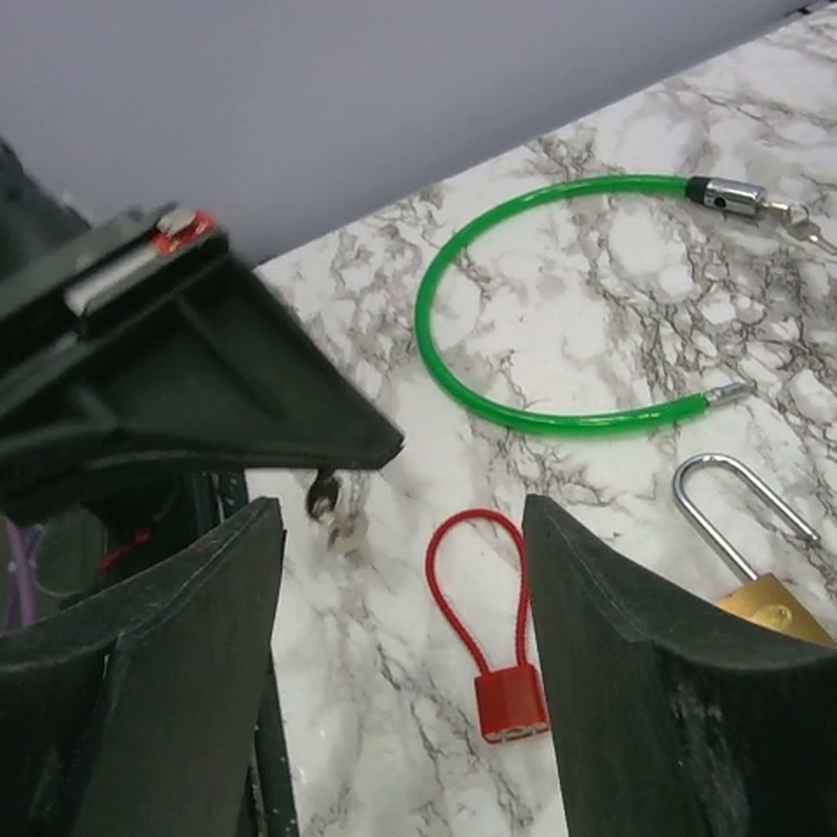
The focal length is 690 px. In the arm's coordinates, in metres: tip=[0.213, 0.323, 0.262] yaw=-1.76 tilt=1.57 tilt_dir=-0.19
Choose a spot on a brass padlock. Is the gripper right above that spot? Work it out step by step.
Brass padlock: at (764, 602)
Going straight down, the gripper lands at: (551, 776)
Gap right in the image ≈ 0.117 m
Gap up in the image ≈ 0.067 m
Image right, in the arm's axes = (cos(yaw), sin(yaw)) = (cos(-1.76), sin(-1.76)) = (-0.188, -0.982)
Image up, in the arm's axes = (-sin(yaw), cos(yaw)) = (0.982, -0.188)
Move = gap right × image right + gap up × image up = 0.117 × (-0.188, -0.982) + 0.067 × (0.982, -0.188) = (0.044, -0.127) m
Target = tip + move = (0.213, 0.323) + (0.044, -0.127) = (0.257, 0.196) m
Length of the move = √(0.044² + (-0.127)²) = 0.134 m
Lined up (within 0.02 m)? 0.134 ≥ 0.02, so no
